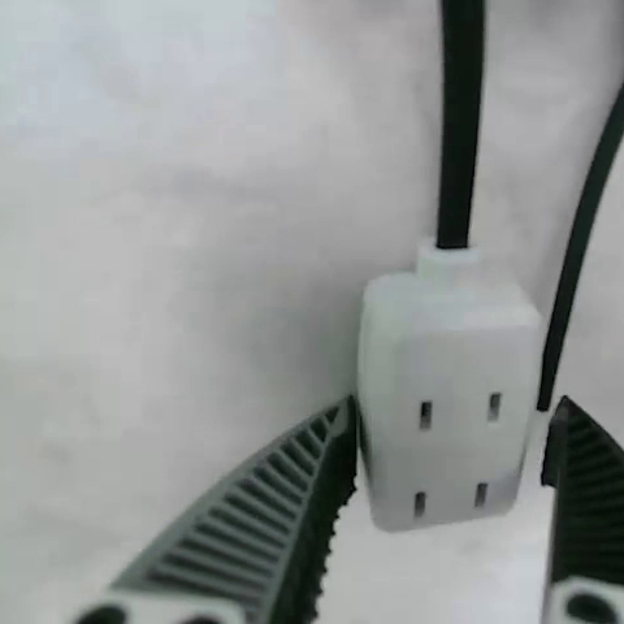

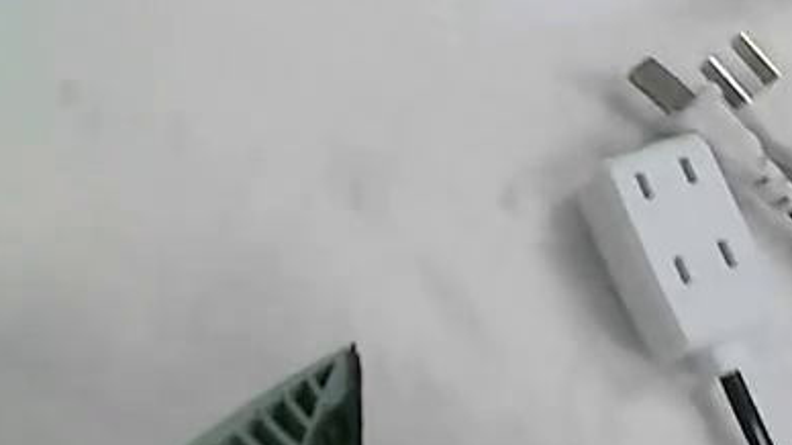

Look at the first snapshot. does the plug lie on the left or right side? right
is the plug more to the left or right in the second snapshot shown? right
